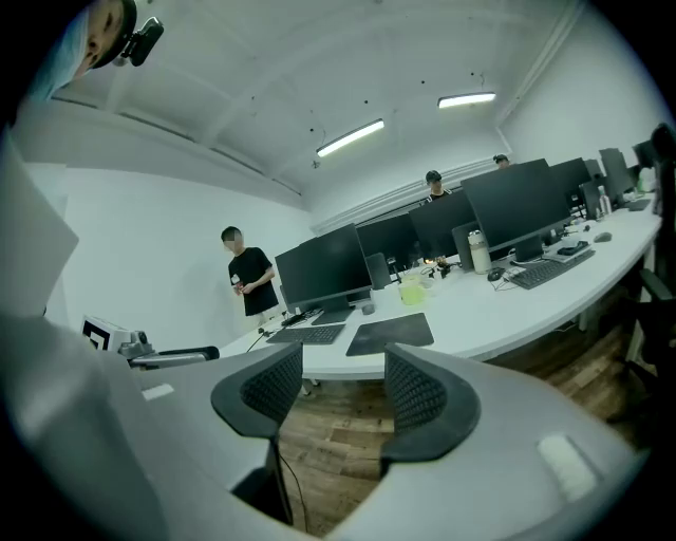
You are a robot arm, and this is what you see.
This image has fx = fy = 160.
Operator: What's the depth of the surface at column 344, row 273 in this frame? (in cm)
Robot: The camera sees the surface at column 344, row 273 at a depth of 76.4 centimetres.
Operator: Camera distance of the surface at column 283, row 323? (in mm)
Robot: From where the picture was taken, the surface at column 283, row 323 is about 925 millimetres away.
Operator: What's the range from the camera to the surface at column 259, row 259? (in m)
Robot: The range from the camera to the surface at column 259, row 259 is 1.533 metres.
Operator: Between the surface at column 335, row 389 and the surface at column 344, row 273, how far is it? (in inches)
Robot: The direct distance between the surface at column 344, row 273 and the surface at column 335, row 389 works out to 44.3 inches.
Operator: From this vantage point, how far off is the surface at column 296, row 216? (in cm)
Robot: In camera coordinates, the surface at column 296, row 216 has a depth of 356.1 centimetres.
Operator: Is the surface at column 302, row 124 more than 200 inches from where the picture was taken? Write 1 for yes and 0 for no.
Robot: 0
